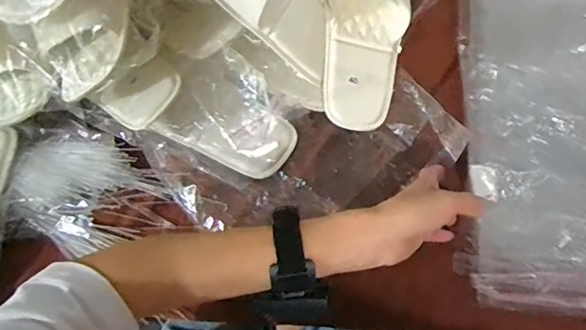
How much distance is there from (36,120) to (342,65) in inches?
14.16

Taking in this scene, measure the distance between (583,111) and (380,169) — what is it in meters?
0.23

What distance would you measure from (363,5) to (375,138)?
150 millimetres

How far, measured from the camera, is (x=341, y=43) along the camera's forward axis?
52.8cm

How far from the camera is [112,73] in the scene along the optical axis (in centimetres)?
50.6

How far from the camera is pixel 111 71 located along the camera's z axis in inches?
19.65

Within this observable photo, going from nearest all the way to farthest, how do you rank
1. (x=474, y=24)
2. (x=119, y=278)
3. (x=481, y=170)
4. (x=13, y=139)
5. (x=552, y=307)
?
(x=119, y=278)
(x=552, y=307)
(x=481, y=170)
(x=474, y=24)
(x=13, y=139)

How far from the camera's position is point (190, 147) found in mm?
519

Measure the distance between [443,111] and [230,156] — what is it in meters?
0.24

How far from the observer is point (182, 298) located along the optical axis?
1.261ft

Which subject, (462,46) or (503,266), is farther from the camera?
(462,46)

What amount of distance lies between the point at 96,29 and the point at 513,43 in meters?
0.43

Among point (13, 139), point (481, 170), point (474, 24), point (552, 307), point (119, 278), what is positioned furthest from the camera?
point (13, 139)

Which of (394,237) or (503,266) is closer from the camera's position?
(394,237)

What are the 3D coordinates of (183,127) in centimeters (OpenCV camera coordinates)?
(-10.9, -3.8, 51.0)

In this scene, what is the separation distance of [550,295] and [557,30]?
292mm

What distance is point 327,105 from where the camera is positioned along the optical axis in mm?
527

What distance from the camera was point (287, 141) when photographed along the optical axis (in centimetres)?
54.1

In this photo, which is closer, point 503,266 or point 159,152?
point 503,266

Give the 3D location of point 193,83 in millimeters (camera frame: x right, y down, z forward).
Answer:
(-103, -87, 532)

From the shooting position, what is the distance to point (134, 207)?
21.80 inches

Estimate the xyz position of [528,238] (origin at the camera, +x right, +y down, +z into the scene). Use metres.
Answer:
(0.233, 0.072, 0.445)

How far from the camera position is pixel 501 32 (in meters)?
0.52
